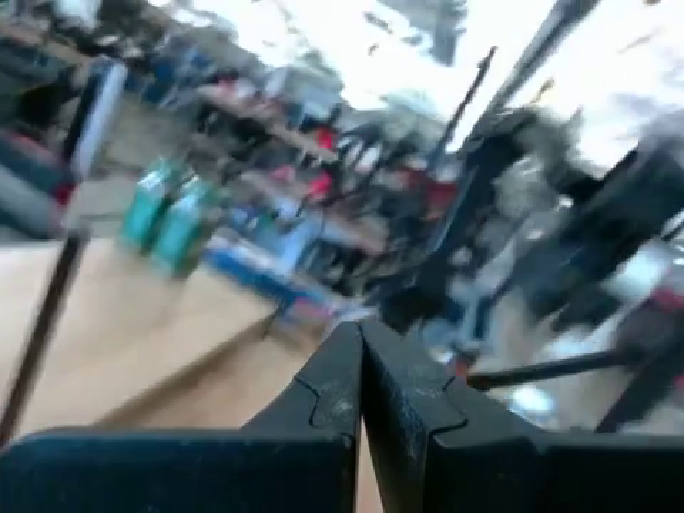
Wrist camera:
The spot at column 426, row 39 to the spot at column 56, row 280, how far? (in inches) I get 138.7 in.
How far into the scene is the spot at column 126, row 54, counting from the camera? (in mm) I'd say 3707 mm.
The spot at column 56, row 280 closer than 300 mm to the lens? Yes
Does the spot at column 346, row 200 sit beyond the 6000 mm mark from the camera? No
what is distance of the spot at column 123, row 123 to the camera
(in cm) Around 379.7 cm.
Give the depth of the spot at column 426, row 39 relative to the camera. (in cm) Roughly 326.6 cm.
